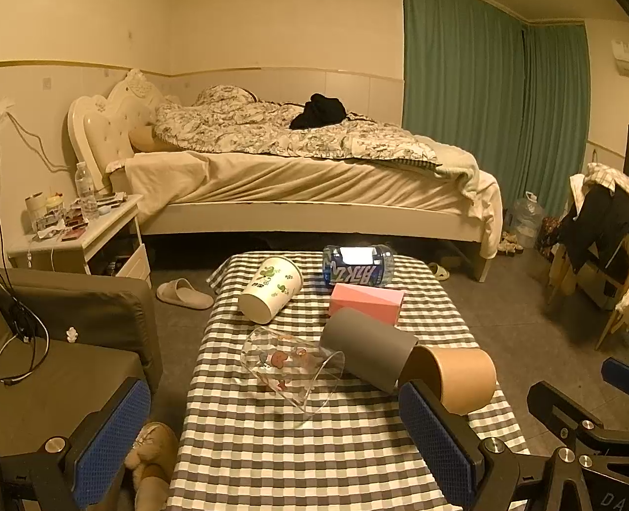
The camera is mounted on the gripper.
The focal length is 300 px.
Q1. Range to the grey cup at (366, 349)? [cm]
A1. About 31.4 cm.

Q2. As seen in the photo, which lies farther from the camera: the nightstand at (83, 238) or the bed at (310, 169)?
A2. The bed.

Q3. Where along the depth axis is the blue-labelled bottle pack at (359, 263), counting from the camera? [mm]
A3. About 481 mm.

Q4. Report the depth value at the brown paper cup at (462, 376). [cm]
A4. About 25.8 cm.

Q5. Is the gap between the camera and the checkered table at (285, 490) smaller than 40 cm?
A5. Yes.

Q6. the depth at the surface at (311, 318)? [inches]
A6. About 17.3 in.

